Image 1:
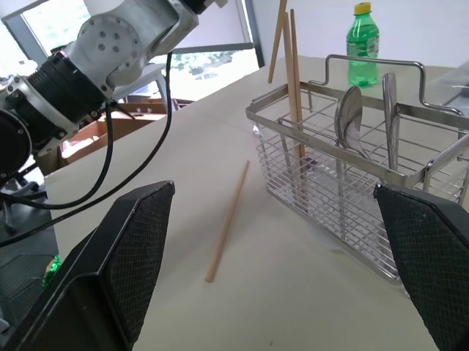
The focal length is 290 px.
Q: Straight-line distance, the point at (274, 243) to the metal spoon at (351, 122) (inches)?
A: 6.9
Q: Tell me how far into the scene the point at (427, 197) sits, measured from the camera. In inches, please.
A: 3.0
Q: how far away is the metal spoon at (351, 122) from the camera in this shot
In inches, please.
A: 9.4
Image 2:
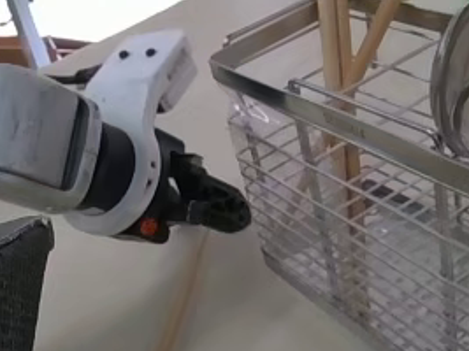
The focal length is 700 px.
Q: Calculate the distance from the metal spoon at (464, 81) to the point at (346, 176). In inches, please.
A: 3.5
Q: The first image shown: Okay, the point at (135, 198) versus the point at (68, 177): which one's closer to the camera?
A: point at (135, 198)
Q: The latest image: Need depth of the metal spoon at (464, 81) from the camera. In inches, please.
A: 9.0
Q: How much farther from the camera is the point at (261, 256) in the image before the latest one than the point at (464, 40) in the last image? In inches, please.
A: 4.3
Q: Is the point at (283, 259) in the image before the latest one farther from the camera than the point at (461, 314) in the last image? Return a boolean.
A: True
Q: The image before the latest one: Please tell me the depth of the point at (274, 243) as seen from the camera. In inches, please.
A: 13.7
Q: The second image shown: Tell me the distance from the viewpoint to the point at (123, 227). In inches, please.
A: 13.9
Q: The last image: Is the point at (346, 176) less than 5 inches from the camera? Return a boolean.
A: False
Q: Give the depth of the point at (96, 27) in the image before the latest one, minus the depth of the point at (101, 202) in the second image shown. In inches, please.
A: -3.4
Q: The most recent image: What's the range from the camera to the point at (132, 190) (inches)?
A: 13.5
